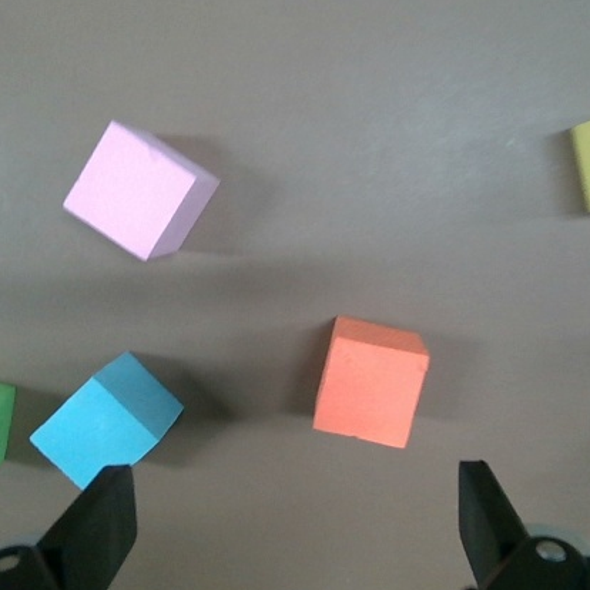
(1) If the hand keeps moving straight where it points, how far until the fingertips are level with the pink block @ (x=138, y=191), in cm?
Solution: 17.2 cm
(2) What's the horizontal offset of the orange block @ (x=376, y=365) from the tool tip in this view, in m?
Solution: Right by 0.039 m
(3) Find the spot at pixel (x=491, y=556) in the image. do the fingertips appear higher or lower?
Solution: Higher
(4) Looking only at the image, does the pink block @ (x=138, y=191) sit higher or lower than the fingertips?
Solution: Higher
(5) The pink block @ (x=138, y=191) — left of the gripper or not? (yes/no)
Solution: Yes
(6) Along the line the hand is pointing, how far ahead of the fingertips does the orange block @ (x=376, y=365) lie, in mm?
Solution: 171 mm
